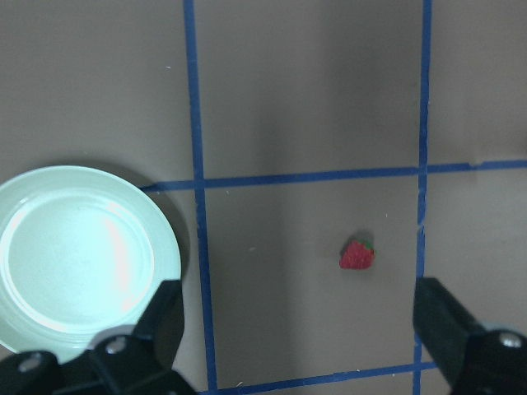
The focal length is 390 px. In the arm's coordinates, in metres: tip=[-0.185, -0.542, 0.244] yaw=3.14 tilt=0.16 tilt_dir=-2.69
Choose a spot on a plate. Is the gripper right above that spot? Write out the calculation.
Plate: pixel (88, 247)
Spot straight below the gripper: (252, 202)
Gap right in the picture: about -0.163 m
Gap up in the picture: about -0.037 m
Picture right, in the arm's axes = (cos(yaw), sin(yaw)) = (cos(3.14), sin(3.14)) = (-1.000, 0.002)
Picture up, in the arm's axes = (-sin(yaw), cos(yaw)) = (-0.002, -1.000)
Move = gap right * picture right + gap up * picture up = -0.163 * (-1.000, 0.002) + (-0.037) * (-0.002, -1.000) = (0.163, 0.037) m
New position = tip + move = (-0.185, -0.542) + (0.163, 0.037) = (-0.022, -0.505) m
Length of the move = sqrt(0.163^2 + 0.037^2) = 0.167 m
Lined up (within 0.02 m)? 0.167 >= 0.02, so no
